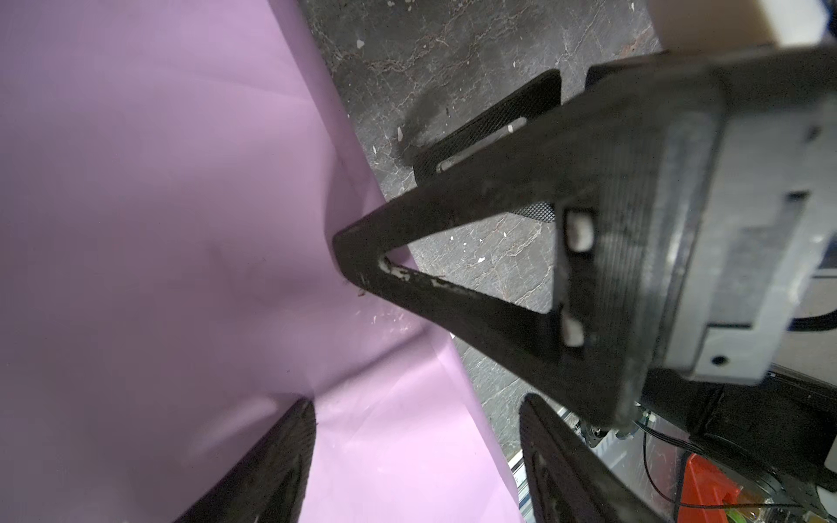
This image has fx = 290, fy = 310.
How much space is there between your fingertips and the lilac paper near (187, 175)? [cm] Leave out the unit. Answer: 9
